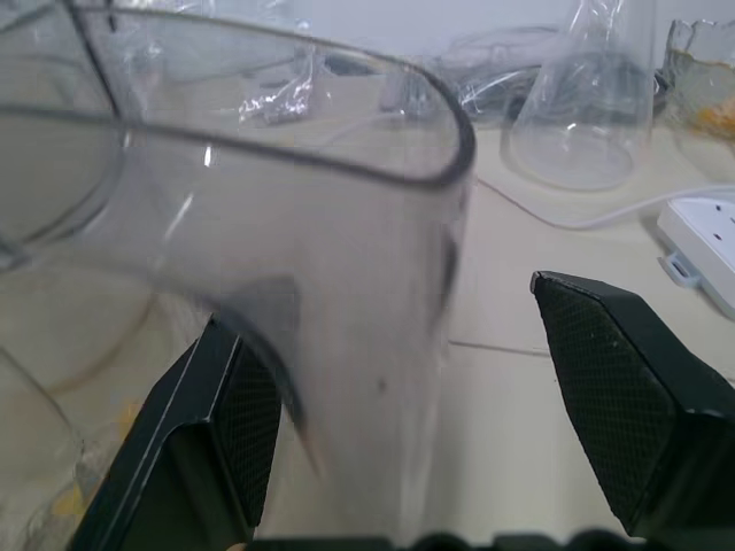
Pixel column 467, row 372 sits 0.216 m from the camera.
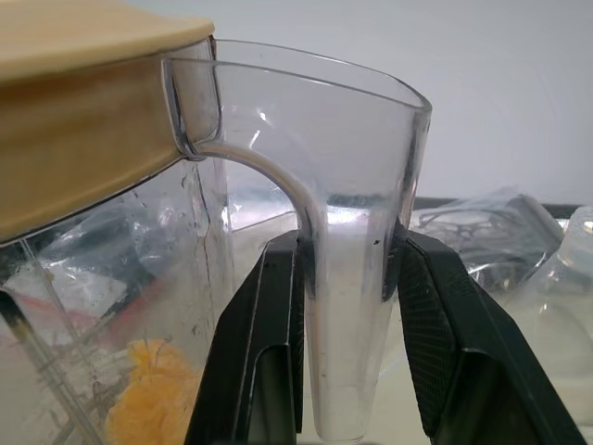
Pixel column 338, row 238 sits 0.083 m from the camera.
